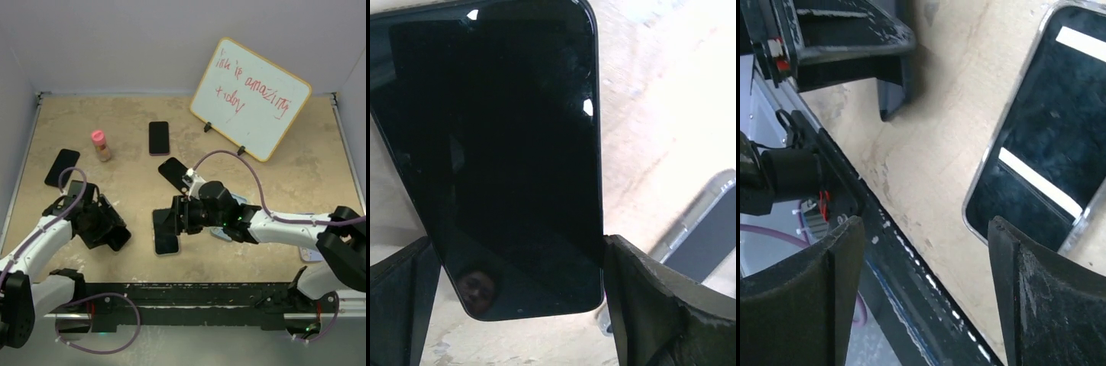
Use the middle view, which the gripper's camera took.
(1) Looking at this photo, what's the depth of the black phone at <490, 152>?
Solution: 113 millimeters or so.
(2) Could you work out the distance between the spot at <551, 301> and the phone case at <719, 229>?
Solution: Approximately 133 millimeters.
(3) Distance of the spot at <657, 58> from the lens?
Solution: Somewhere near 136 millimeters.
(4) Which is the closer of the two, the spot at <599, 269> or the phone case at <719, 229>?
Solution: It's the spot at <599, 269>.
(5) Checking: how far is the spot at <551, 301> from my camera right now?
Solution: Its depth is about 158 millimeters.
